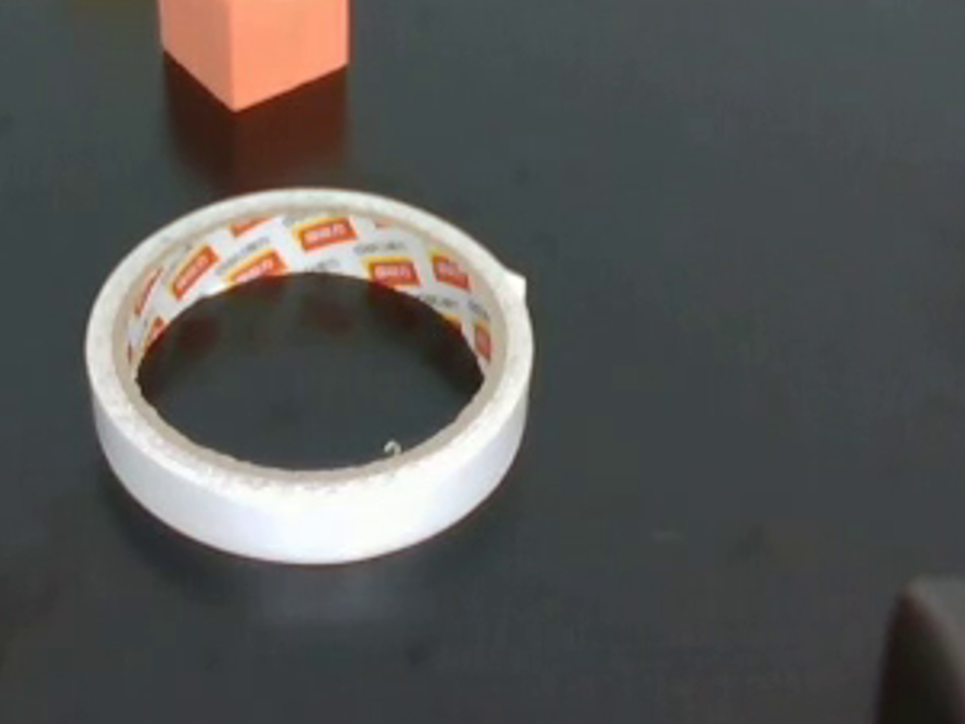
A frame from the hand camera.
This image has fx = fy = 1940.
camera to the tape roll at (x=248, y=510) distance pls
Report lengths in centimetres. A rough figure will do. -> 37cm
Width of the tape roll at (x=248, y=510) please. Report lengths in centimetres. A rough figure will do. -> 9cm
